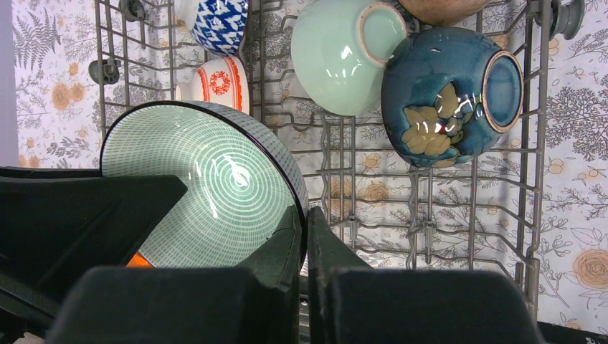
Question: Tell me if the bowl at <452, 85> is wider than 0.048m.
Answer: yes

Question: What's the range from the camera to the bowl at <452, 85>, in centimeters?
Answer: 22.0cm

